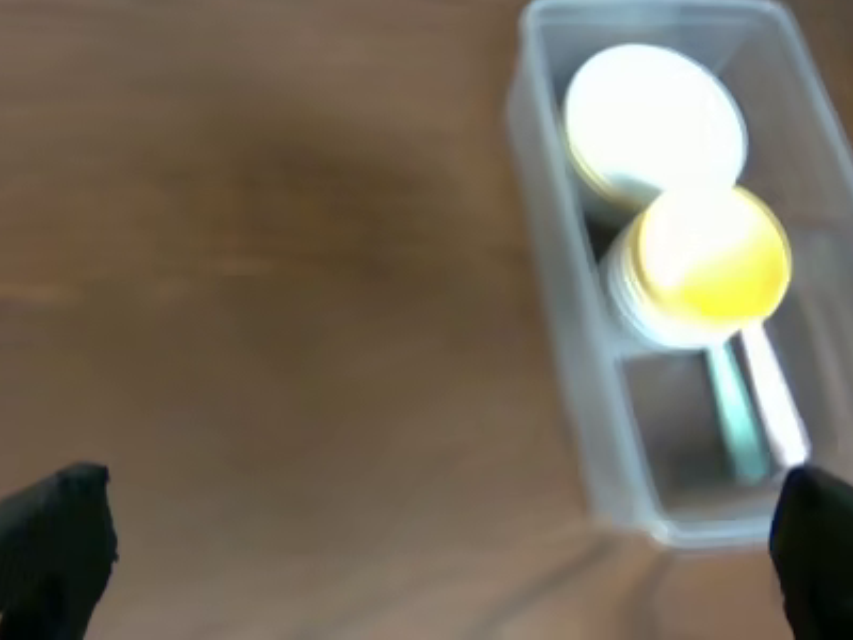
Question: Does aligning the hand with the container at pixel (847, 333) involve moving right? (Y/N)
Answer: Y

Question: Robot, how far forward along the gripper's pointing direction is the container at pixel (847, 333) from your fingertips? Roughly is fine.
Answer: 29 centimetres

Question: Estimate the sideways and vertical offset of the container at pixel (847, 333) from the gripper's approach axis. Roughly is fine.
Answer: right by 25 centimetres / down by 15 centimetres

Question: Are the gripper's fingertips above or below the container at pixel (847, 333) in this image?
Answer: below

